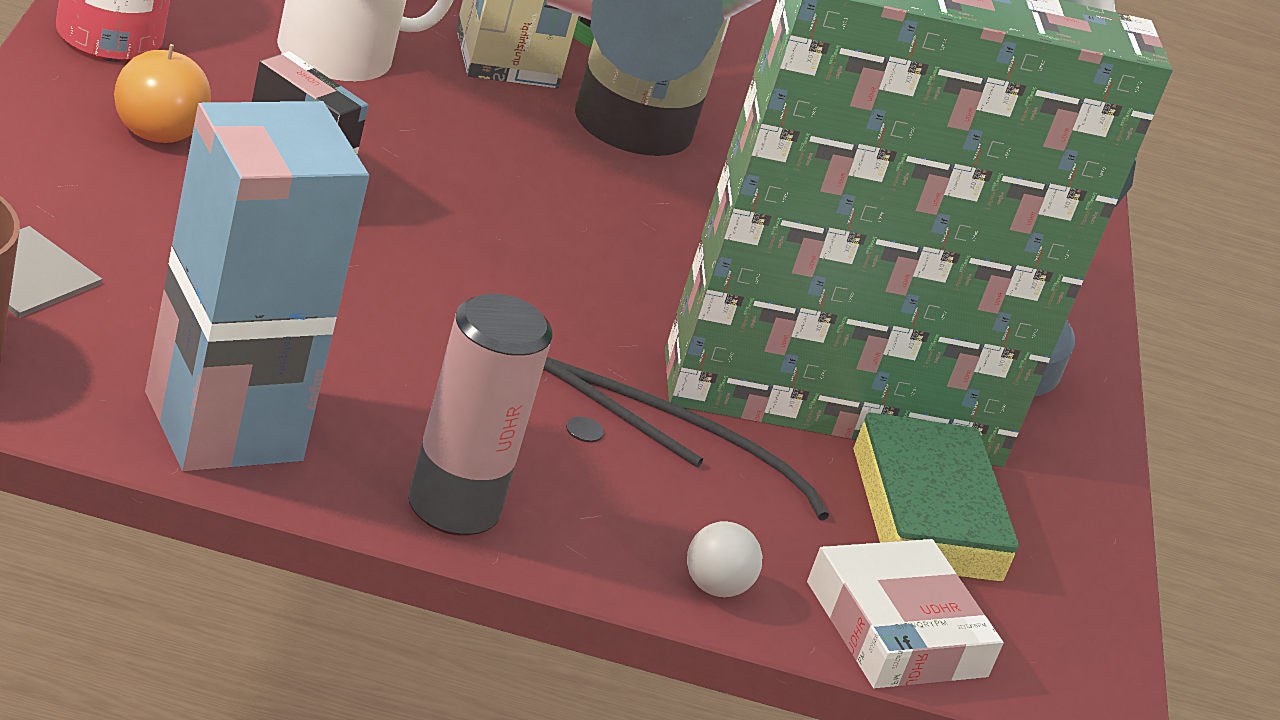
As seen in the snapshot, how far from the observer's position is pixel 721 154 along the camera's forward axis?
1.867 meters

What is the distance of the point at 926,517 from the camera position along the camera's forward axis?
1518mm

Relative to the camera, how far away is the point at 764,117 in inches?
58.23

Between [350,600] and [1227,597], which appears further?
[1227,597]

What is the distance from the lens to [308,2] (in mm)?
1787

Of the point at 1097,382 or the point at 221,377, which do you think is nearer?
the point at 221,377

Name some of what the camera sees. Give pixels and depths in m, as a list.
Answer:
- tile (45,274): 1.533 m

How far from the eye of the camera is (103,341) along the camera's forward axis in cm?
150.2

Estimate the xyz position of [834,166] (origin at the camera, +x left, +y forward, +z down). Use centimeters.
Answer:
(-11.3, 150.0, -11.2)

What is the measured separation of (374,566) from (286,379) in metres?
0.113

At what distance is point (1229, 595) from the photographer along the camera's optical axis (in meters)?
2.952

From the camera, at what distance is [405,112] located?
1801 millimetres

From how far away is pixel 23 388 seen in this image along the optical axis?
4.752 feet

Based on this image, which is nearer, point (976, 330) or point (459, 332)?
point (459, 332)

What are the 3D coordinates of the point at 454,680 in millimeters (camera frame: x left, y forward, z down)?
(179, 2506, 310)

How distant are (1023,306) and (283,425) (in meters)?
0.452

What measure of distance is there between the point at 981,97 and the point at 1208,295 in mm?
2111

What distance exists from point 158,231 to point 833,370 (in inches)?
16.78
